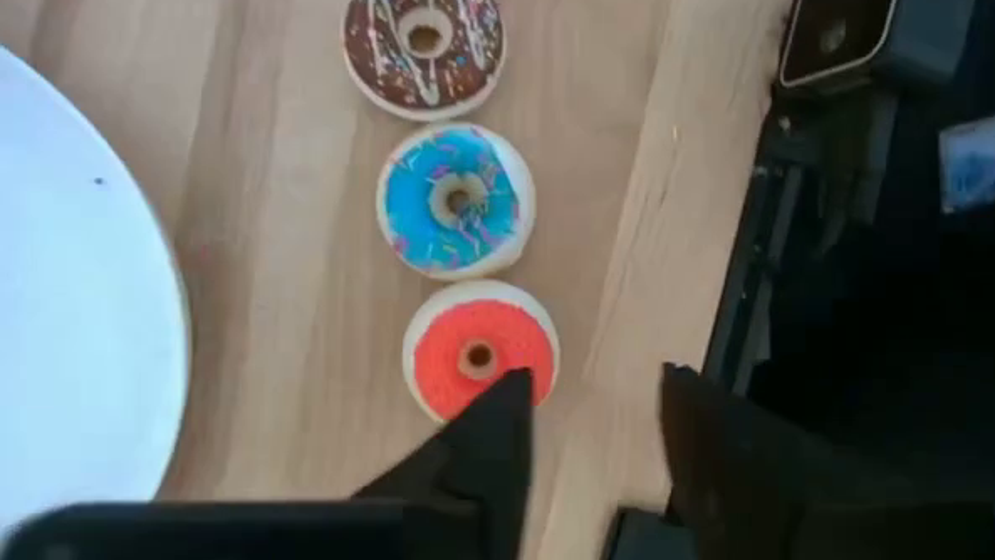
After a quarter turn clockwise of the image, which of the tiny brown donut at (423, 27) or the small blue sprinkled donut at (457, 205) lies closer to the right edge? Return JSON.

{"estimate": "the tiny brown donut"}

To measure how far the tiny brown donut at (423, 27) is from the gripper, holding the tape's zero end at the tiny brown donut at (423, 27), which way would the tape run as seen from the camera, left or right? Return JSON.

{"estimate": "right"}

